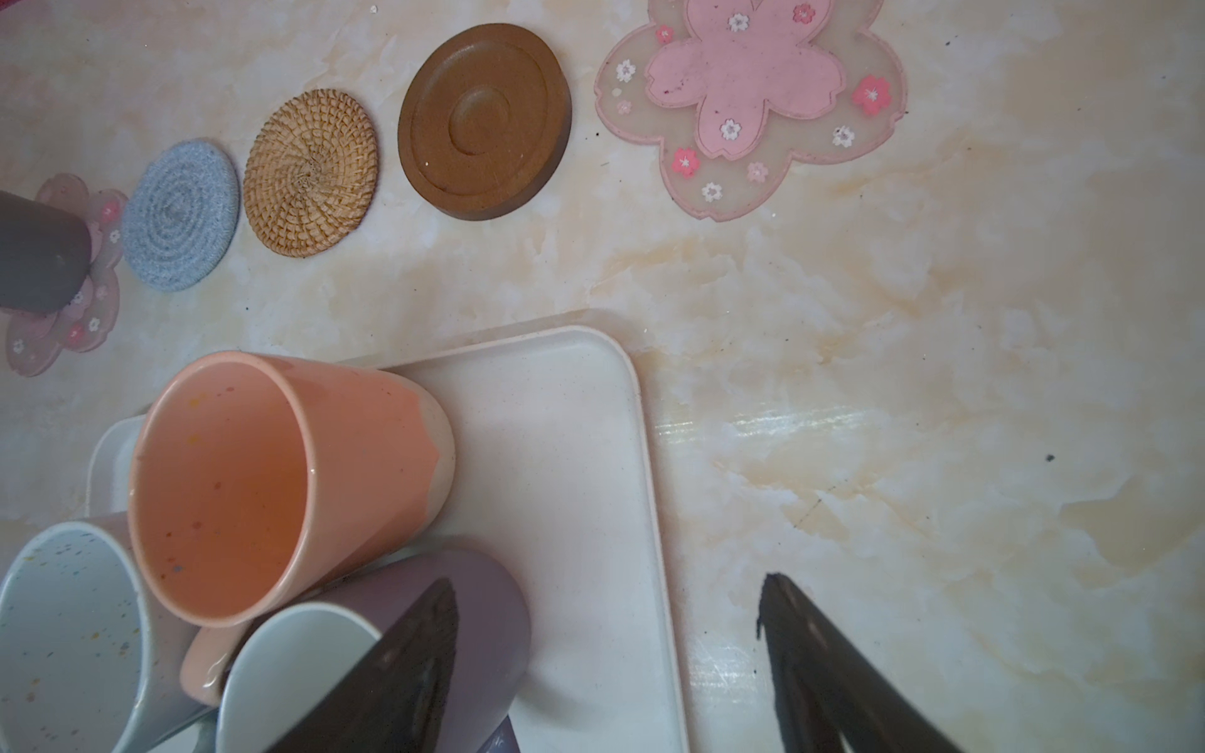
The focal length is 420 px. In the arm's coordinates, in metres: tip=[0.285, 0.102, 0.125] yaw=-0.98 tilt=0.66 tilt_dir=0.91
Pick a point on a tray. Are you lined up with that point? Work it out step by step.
Tray: pixel (550, 503)
Where the gripper would land, going straight down: (660, 520)
Gap right in the image ~ -0.057 m
Gap up in the image ~ 0.005 m
Image right, in the arm's axes = (cos(yaw), sin(yaw)) = (cos(-0.98), sin(-0.98)) = (0.557, -0.830)
Image up, in the arm's axes = (-sin(yaw), cos(yaw)) = (0.830, 0.557)
Move = gap right * image right + gap up * image up = -0.057 * (0.557, -0.830) + 0.005 * (0.830, 0.557) = (-0.028, 0.050) m
Goal = tip + move = (0.285, 0.102) + (-0.028, 0.050) = (0.257, 0.152) m
Length of the move = sqrt((-0.028)**2 + 0.050**2) = 0.057 m
Lined up (within 0.02 m)? 0.057 >= 0.02, so no
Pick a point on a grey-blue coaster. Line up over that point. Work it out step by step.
Grey-blue coaster: pixel (182, 210)
Where the gripper would land, going straight down: (660, 520)
Gap right in the image ~ -0.340 m
Gap up in the image ~ 0.185 m
Image right, in the arm's axes = (cos(yaw), sin(yaw)) = (cos(-0.98), sin(-0.98)) = (0.557, -0.830)
Image up, in the arm's axes = (-sin(yaw), cos(yaw)) = (0.830, 0.557)
Move = gap right * image right + gap up * image up = -0.340 * (0.557, -0.830) + 0.185 * (0.830, 0.557) = (-0.036, 0.385) m
Goal = tip + move = (0.285, 0.102) + (-0.036, 0.385) = (0.249, 0.487) m
Length of the move = sqrt((-0.036)**2 + 0.385**2) = 0.387 m
Lined up before the move (within 0.02 m)? 0.387 >= 0.02, so no
